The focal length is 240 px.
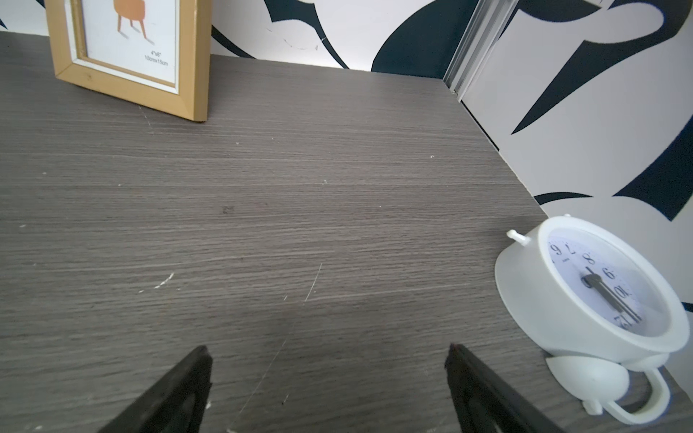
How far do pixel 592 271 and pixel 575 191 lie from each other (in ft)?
0.557

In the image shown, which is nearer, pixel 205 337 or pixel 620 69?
pixel 205 337

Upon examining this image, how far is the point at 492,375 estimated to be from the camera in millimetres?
73

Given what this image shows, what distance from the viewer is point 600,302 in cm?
14.9

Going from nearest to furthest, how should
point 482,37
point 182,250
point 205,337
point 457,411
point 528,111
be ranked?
point 457,411 → point 205,337 → point 182,250 → point 528,111 → point 482,37

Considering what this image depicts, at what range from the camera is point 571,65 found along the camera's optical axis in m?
0.279

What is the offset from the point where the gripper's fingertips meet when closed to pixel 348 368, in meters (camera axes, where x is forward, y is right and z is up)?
(0.044, 0.011, -0.029)

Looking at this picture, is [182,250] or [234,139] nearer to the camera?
[182,250]

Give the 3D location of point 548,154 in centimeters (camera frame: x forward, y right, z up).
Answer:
(30.5, 27.4, 7.7)

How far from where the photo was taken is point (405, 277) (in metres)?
0.177

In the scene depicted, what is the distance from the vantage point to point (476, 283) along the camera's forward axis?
0.184 metres

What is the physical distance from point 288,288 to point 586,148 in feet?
1.143

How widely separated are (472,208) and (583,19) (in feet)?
0.811

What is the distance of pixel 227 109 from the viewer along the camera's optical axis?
0.260m

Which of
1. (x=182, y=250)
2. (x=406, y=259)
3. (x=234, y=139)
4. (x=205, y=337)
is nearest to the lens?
(x=205, y=337)

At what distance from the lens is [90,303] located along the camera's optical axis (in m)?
0.138

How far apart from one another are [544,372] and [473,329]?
0.047 m

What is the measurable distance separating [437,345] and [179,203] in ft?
0.669

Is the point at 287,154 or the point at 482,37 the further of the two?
the point at 482,37

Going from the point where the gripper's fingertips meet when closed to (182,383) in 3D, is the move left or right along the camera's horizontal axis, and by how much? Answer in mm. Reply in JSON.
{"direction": "left", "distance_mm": 45}

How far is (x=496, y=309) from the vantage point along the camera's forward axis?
174 millimetres

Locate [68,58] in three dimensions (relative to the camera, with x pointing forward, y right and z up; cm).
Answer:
(22.6, -24.4, 14.2)

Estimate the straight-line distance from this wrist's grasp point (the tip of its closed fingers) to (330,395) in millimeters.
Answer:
51

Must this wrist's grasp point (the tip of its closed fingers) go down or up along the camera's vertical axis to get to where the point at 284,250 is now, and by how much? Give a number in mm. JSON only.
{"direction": "up", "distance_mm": 30}

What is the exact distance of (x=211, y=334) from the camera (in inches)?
5.41

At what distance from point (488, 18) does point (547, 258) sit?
387mm

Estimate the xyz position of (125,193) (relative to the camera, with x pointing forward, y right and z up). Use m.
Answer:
(0.183, -0.155, 0.019)
